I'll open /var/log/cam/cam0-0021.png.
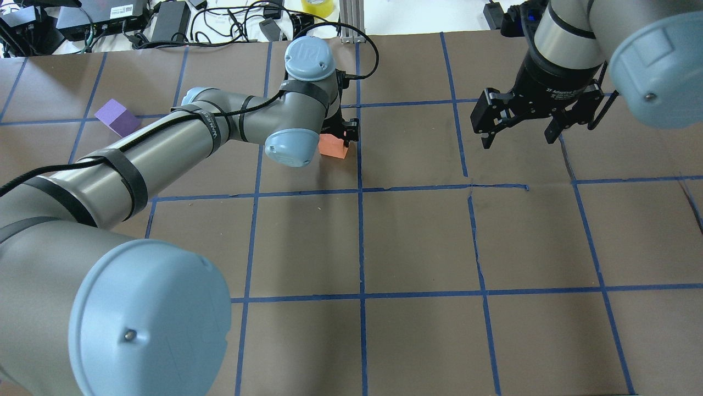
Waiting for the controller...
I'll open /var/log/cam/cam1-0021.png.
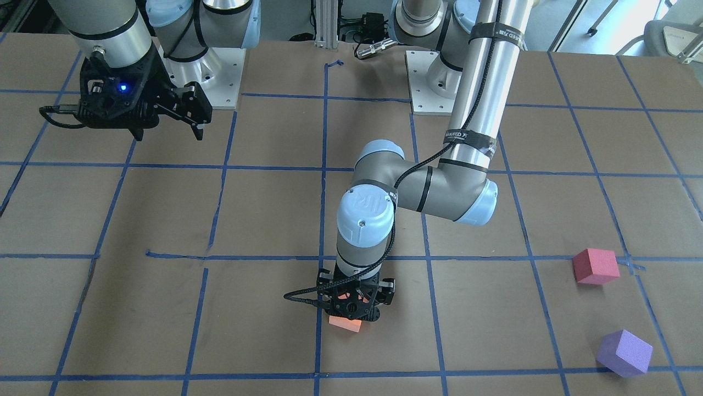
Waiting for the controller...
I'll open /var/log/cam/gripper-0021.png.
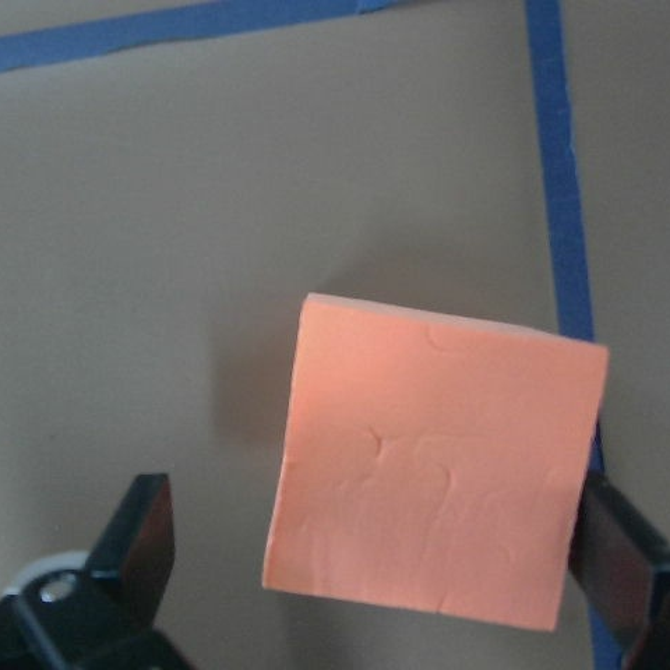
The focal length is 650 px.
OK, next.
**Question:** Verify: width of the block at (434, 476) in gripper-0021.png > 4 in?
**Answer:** Nope

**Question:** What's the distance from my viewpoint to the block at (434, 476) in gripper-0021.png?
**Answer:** 5.2 in

